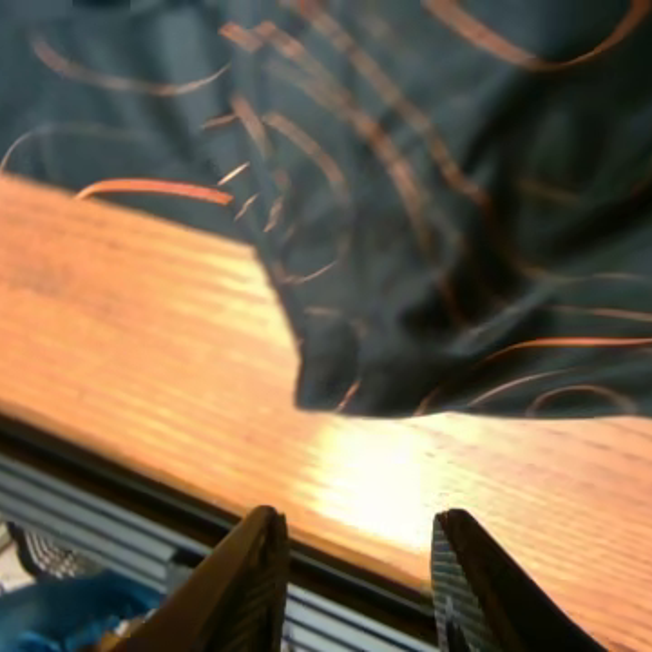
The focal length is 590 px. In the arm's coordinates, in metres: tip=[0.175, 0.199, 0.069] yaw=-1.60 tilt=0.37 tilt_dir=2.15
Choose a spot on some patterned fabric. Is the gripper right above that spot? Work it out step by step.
Patterned fabric: pixel (582, 201)
Going straight down, the gripper lands at: (447, 290)
Error right in the image ~ 0.028 m
Error up in the image ~ 0.029 m
Image right, in the arm's axes = (cos(yaw), sin(yaw)) = (cos(-1.60), sin(-1.60)) = (-0.029, -1.000)
Image up, in the arm's axes = (-sin(yaw), cos(yaw)) = (1.000, -0.029)
Move = error right * image right + error up * image up = 0.028 * (-0.029, -1.000) + 0.029 * (1.000, -0.029) = (0.028, -0.029) m
New position = tip + move = (0.175, 0.199) + (0.028, -0.029) = (0.203, 0.170) m
Distance to move = sqrt(0.028**2 + (-0.029)**2) = 0.040 m
Lined up (within 0.02 m)? 0.040 >= 0.02, so no
